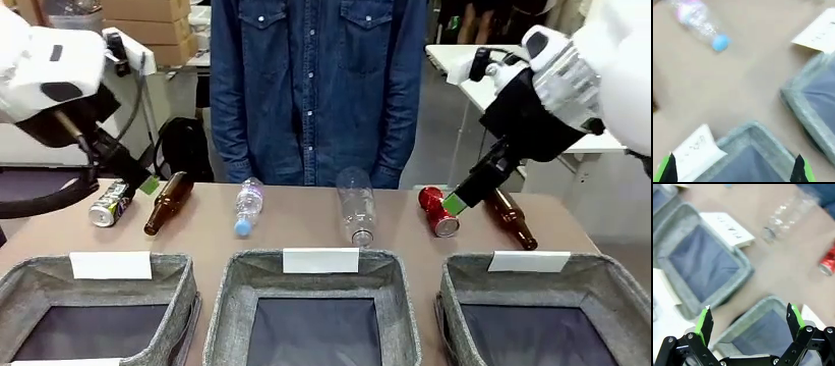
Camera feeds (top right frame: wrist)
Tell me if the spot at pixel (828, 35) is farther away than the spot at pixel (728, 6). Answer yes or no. no
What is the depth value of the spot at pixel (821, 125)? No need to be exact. Roughly 39 cm.
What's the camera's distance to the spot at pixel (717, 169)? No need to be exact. Roughly 38 cm from the viewpoint.
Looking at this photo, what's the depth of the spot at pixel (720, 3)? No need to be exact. I'd estimate 45 cm.
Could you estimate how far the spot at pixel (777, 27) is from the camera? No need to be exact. It's 44 cm away.
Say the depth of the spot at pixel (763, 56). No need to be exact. Close to 43 cm.
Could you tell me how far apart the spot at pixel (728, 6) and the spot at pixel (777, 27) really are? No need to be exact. 12 cm
